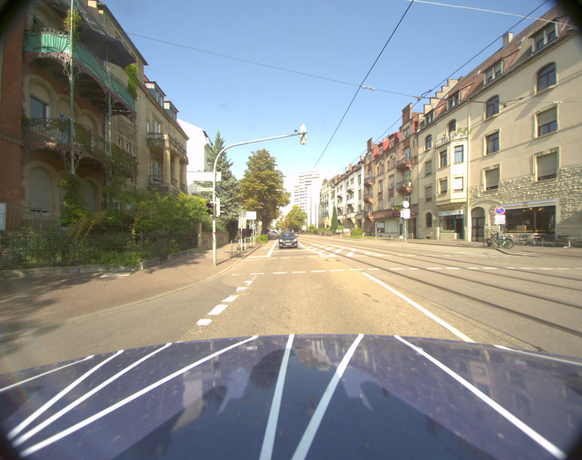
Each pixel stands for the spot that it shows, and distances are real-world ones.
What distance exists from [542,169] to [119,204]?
100 feet

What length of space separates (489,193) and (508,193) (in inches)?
61.3

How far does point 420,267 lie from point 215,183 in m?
9.59

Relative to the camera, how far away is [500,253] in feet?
46.3

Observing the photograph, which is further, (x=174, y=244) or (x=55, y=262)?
(x=174, y=244)

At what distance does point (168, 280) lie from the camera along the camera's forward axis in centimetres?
697

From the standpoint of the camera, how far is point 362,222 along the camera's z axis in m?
46.1

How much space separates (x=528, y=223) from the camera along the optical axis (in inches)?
807

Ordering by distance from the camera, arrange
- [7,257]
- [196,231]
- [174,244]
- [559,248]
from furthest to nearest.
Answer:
[559,248] > [196,231] > [174,244] > [7,257]

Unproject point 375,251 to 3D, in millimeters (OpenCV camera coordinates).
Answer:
(6080, 1425, 14925)

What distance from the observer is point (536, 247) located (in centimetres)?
1586

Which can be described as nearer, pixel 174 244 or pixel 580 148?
pixel 174 244

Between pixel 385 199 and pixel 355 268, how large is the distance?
33136mm

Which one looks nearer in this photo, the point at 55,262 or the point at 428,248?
the point at 55,262

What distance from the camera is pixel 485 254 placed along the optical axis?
14.1m

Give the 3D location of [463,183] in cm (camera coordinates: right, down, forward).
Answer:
(1856, -526, 2209)

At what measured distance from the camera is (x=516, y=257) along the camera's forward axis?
12.6 m

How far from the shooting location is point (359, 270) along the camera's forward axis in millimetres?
8183

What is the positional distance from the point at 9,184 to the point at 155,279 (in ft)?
25.8

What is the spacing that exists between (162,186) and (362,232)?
3824 cm

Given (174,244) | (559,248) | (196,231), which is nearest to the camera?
(174,244)

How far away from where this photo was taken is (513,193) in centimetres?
1784

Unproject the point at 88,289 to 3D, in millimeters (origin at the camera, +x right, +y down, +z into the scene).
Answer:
(-5758, 1612, 5789)
